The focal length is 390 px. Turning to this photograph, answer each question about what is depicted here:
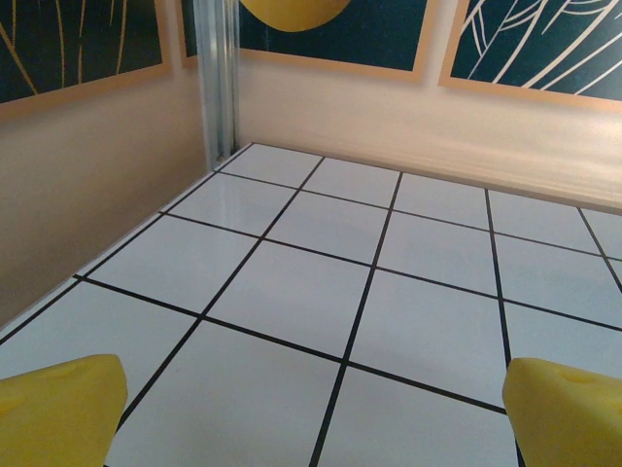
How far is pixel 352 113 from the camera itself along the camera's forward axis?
1.546ft

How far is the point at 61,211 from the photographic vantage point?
31.3cm

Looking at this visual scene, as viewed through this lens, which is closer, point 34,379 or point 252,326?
point 34,379

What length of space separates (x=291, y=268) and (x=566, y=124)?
0.340 m

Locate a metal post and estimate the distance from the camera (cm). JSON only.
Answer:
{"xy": [216, 78], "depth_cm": 47.5}

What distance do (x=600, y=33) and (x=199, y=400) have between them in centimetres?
47.1

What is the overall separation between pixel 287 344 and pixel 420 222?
201 mm

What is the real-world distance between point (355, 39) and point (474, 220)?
242 mm

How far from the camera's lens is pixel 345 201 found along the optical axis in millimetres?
402

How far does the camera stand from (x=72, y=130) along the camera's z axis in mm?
313

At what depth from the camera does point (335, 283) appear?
0.295 m

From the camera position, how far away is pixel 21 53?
0.267 meters

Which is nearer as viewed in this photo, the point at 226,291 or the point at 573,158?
the point at 226,291

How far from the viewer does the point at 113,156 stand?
35.8cm

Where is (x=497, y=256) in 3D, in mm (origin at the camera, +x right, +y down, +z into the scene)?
(167, 18, 339)

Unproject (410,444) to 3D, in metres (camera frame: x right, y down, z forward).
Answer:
(0.052, 0.107, 0.196)

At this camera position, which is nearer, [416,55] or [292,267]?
[292,267]

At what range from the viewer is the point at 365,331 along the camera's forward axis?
0.844 feet
